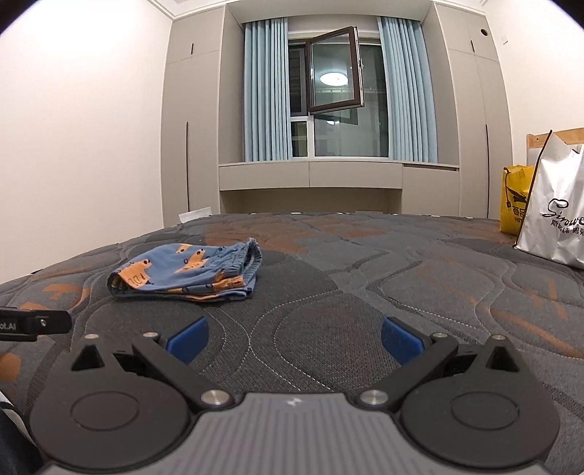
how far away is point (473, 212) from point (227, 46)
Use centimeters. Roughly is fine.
approx. 249 cm

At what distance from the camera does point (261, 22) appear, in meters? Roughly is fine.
approx. 2.02 m

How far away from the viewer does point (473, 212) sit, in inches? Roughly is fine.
approx. 70 in

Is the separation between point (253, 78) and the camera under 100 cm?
no

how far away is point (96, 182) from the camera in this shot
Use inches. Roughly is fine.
approx. 54 in

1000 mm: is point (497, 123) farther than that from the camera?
yes

